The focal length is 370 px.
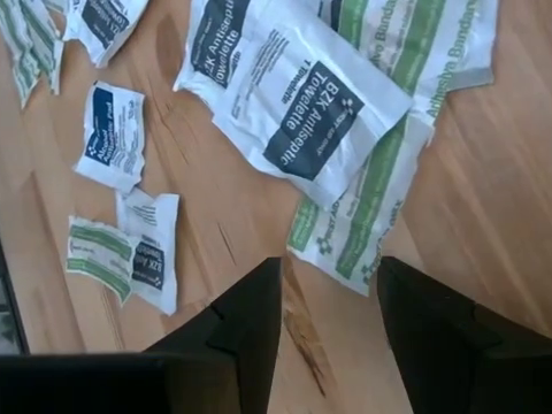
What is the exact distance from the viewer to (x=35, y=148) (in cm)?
24.6

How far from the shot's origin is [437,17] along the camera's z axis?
0.086 meters

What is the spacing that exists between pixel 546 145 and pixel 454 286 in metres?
0.040

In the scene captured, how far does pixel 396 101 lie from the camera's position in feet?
0.299

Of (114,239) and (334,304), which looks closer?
(334,304)

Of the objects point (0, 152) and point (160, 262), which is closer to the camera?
point (160, 262)

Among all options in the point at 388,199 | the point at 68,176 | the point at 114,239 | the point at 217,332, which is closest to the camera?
the point at 217,332

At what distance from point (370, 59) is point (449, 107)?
2.4 cm

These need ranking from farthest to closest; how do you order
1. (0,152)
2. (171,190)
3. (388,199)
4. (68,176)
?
(0,152), (68,176), (171,190), (388,199)

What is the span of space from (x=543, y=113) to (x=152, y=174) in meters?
0.147

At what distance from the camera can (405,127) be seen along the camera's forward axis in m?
0.092

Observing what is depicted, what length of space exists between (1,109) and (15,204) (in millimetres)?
67

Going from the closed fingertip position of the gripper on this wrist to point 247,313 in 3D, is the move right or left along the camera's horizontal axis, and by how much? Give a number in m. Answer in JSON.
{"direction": "left", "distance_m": 0.023}

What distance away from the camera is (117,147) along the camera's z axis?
0.182 metres

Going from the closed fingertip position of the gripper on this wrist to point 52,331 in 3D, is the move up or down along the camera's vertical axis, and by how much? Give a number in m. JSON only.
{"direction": "down", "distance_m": 0.067}

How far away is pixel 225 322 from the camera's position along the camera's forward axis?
2.67 inches

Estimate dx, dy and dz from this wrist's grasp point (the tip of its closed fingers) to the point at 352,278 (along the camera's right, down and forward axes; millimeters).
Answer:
(5, 3, 2)

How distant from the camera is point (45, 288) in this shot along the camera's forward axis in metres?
0.263

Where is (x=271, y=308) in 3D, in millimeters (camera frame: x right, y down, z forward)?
(-1, 23, 85)

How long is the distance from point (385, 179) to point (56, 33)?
200mm

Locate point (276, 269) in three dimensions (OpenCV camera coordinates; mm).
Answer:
(0, 16, 96)

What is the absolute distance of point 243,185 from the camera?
13.7cm

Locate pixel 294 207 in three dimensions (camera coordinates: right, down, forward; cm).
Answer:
(0.6, 0.0, 12.3)

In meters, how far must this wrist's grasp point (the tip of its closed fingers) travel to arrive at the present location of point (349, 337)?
0.024

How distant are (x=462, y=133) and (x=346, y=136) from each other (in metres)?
0.030

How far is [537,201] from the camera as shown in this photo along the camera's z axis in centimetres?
8.0
